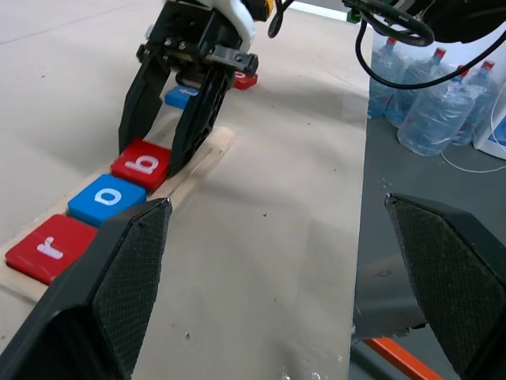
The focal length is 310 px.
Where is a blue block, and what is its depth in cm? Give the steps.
Pixel: (109, 194)
Endpoints: (73, 215), (132, 183)
Size in pixels = sqrt((132 - 73)^2 + (215 - 183)^2) = 67 px
Physical size: about 3.5 cm
Depth = focal length * physical size / size in pixels = 310 * 3.5 / 67 = 16.2 cm
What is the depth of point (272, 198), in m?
0.213
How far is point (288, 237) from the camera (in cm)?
19.0
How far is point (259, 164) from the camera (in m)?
0.239
